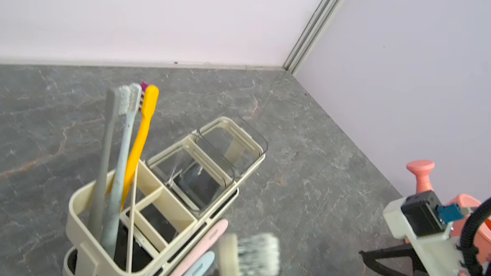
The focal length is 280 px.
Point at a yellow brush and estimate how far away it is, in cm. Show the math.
Position in the image: (150, 90)
Edge pixels: (130, 185), (152, 85)
Span in pixels = √((152 − 130)² + (185 − 85)²) = 102 px
Actual span ≈ 8.8 cm
Depth = focal length × actual span / span in pixels = 280 × 8.8 / 102 = 24.2 cm
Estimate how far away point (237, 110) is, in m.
0.587
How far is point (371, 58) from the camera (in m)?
0.705
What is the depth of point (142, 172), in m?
0.259
